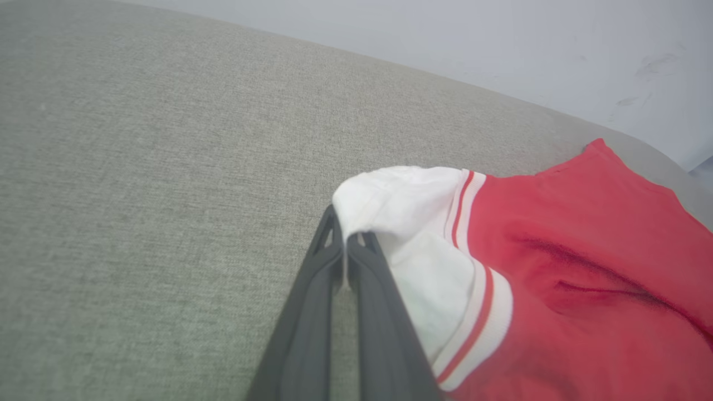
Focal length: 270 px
The spot at pixel (100, 247) lies at roughly 11.9 centimetres from the camera.
The spot at pixel (621, 72) lies at roughly 59.4 centimetres from the camera.
The spot at pixel (518, 267) lies at roughly 16.8 centimetres from the camera.
The spot at pixel (104, 296) lies at roughly 10.8 centimetres from the camera.
The spot at pixel (522, 238) lies at roughly 17.7 centimetres from the camera.
The spot at pixel (298, 108) lies at roughly 22.5 centimetres from the camera.
The range from the camera to the spot at pixel (108, 232) is 12.3 centimetres.
